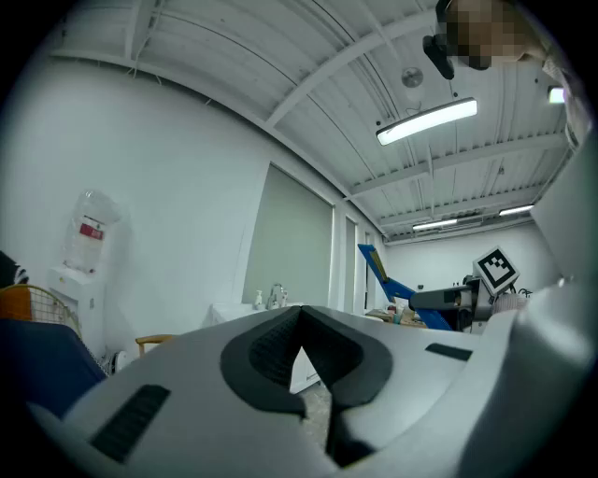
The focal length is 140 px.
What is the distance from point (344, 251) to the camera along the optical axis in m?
2.333

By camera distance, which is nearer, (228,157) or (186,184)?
(186,184)

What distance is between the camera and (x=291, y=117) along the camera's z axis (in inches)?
53.21

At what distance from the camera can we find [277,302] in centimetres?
128.1

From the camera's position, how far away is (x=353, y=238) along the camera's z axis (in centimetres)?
290.3

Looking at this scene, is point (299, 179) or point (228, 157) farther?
point (299, 179)

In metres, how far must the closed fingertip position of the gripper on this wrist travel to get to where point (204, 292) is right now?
1.140

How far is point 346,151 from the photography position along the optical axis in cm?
175.5

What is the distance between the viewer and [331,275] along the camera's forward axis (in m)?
2.186

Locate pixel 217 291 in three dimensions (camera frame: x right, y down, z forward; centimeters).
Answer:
(-64.2, 41.1, 98.7)

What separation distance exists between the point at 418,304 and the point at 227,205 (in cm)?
132.5

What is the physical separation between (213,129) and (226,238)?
1.145m

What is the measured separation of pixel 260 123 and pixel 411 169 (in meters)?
2.199

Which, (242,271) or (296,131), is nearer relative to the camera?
(242,271)

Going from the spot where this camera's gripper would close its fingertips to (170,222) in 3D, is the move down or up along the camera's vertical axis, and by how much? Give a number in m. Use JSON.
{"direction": "up", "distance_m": 0.180}

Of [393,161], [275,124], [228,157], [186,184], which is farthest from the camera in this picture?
[393,161]

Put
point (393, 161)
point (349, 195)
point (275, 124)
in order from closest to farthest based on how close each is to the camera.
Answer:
point (275, 124) → point (393, 161) → point (349, 195)

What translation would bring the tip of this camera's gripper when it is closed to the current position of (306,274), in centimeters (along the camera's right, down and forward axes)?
(10.3, 41.8, 173.9)

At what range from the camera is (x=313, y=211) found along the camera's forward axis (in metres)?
2.152

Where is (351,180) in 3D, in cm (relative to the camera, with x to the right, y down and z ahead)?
(94.1, -105.1, 230.2)

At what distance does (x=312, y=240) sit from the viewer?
2.026 metres

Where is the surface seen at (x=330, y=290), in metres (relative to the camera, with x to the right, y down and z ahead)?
(0.498, 0.805, 2.116)

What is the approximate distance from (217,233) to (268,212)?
0.678m

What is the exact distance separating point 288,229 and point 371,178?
1.722m

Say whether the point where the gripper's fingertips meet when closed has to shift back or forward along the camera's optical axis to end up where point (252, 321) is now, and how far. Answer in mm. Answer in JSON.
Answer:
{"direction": "back", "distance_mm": 31}

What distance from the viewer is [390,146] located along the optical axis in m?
1.503

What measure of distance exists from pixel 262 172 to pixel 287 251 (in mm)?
958
